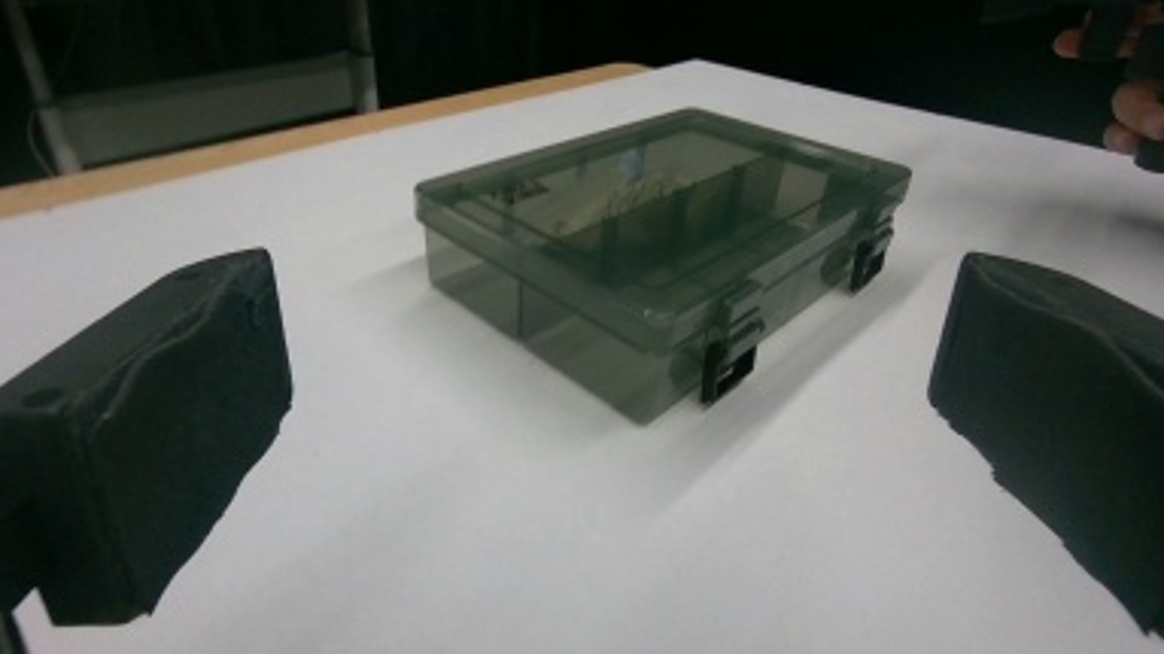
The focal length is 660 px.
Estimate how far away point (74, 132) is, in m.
1.567
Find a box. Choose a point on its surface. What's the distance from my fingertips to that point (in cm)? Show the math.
Where the fingertips would meet: pixel (621, 313), depth ≈ 11.2 cm
Box: pixel (636, 244), depth ≈ 29.1 cm
Forward = object depth - fingertip depth = 29.1 - 11.2 = 17.9 cm
Right of the fingertips ≈ 2.3 cm
Down from the fingertips ≈ -2.7 cm
Distance = √(forward² + right² + down²) = √(17.9² + 2.3² + (-2.7)²) = 18.2 cm
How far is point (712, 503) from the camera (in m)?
0.198
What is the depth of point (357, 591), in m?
0.167
